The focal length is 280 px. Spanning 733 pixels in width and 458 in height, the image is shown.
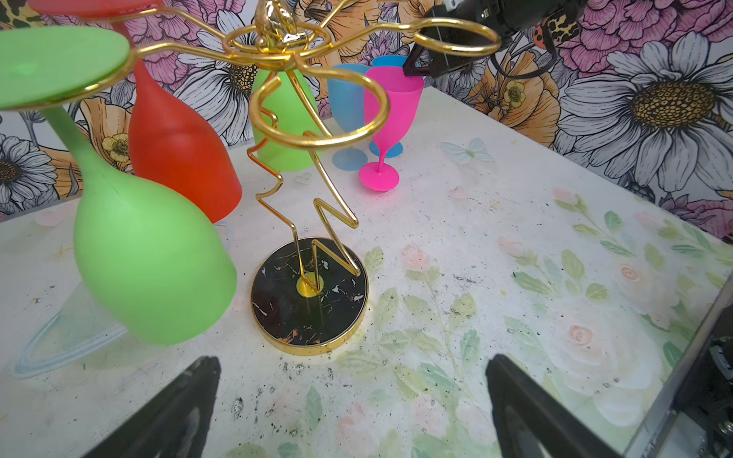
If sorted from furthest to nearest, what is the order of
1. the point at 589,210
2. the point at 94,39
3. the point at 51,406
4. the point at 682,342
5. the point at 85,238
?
the point at 589,210 → the point at 682,342 → the point at 51,406 → the point at 85,238 → the point at 94,39

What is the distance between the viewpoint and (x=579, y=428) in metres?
0.07

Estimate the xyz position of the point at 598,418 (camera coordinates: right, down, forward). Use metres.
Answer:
(0.244, 0.185, 0.318)

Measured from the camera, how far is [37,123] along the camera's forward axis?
420 mm

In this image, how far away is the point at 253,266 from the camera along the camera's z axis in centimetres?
40.7

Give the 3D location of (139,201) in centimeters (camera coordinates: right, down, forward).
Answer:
(-12.2, -1.4, 14.4)

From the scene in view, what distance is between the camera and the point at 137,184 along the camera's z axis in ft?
0.48

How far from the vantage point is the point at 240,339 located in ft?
1.12

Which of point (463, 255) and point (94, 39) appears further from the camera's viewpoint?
point (463, 255)

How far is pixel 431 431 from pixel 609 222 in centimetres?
45.7

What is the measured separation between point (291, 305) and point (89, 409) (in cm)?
22.4

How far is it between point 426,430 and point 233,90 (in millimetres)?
634

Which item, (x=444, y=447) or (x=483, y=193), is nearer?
(x=444, y=447)

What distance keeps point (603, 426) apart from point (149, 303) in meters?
0.43

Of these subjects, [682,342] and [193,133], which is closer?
[193,133]

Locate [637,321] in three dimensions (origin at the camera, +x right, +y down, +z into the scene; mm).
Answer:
(354, 112, 391)

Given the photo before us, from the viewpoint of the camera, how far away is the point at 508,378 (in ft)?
0.31

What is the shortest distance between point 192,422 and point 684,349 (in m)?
0.53

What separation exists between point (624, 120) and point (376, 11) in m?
0.58

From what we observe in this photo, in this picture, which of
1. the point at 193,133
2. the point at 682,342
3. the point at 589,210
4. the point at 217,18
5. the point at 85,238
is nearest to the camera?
the point at 85,238

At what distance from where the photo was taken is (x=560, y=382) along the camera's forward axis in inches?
13.27

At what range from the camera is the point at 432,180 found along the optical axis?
0.56 meters

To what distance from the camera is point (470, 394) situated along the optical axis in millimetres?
322
